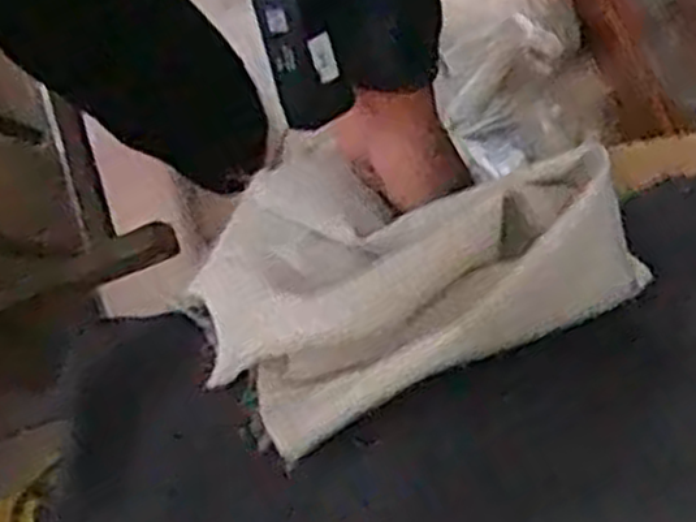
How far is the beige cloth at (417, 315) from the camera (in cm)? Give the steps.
Opposite edges: (207, 379), (613, 183)
Real size: about 22.9 cm
Size in pixels = sqrt((613 - 207)^2 + (379 - 183)^2) = 451 px
Focal length: about 1010 px
Depth = focal length * real size / size in pixels = 1010 * 22.9 / 451 = 51.3 cm
